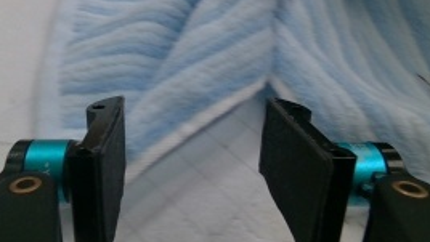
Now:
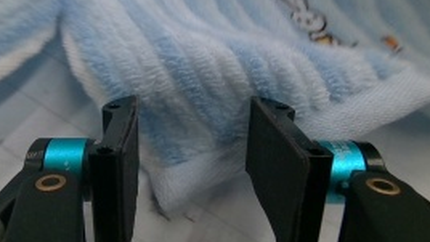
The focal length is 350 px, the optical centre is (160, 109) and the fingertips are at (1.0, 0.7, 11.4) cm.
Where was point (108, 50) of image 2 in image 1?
[317, 94]
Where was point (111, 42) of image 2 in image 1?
[319, 89]
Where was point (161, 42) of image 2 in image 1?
[358, 95]
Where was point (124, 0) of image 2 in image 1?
[321, 62]
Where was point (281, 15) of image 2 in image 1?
[422, 90]
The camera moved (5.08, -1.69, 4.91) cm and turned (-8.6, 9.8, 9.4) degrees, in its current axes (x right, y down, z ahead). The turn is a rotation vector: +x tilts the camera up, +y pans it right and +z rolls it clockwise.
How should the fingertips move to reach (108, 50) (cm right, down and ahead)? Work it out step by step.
In image 1: (317, 94)
Lens distortion: small
Corrected for the turn = (317, 94) rotated by (8.6, -9.8, -9.4) degrees = (244, 23)
Disparity in x = 244 − 108 = 136 px
Pixels from centre = 244 − 160 = 84 px
Depth = (focal length × move right − pixels from centre × move ahead) ÷ disparity = (350 × 5.08 − 84 × 4.91) ÷ 136 = (1778 − 412.44) ÷ 136 = 1365.56 ÷ 136 = 10.0 cm
Right of the camera = (x − centre x) × depth ÷ focal length = (108 − 160) × 10.0 ÷ 350 = -1.5 cm
Down from the camera = (y − centre y) × depth ÷ focal length = (50 − 109) × 10.0 ÷ 350 = -1.7 cm
Offset = (right, down, depth) − fingertips = (-1.5, -1.7, 10.0) − (1.0, 0.7, 11.4) = (-2.5, -2.4, -1.4) cm
Between the fingers? no
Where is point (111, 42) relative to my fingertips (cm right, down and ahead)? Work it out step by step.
In image 1: (319, 89)
Lens distortion: small
Corrected for the turn = (319, 89) rotated by (8.6, -9.8, -9.4) degrees = (245, 18)
Disparity in x = 245 − 111 = 134 px
Pixels from centre = 245 − 160 = 85 px
Depth = (focal length × move right − pixels from centre × move ahead) ÷ disparity = (350 × 5.08 − 85 × 4.91) ÷ 134 = (1778 − 417.35) ÷ 134 = 1360.65 ÷ 134 = 10.2 cm
Right of the camera = (x − centre x) × depth ÷ focal length = (111 − 160) × 10.2 ÷ 350 = -1.4 cm
Down from the camera = (y − centre y) × depth ÷ focal length = (42 − 109) × 10.2 ÷ 350 = -2.0 cm
Offset = (right, down, depth) − fingertips = (-1.4, -2.0, 10.2) − (1.0, 0.7, 11.4) = (-2.4, -2.7, -1.2) cm
Between the fingers? no
